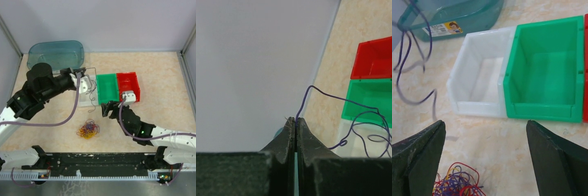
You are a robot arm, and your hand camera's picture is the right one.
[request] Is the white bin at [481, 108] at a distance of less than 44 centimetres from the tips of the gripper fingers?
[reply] Yes
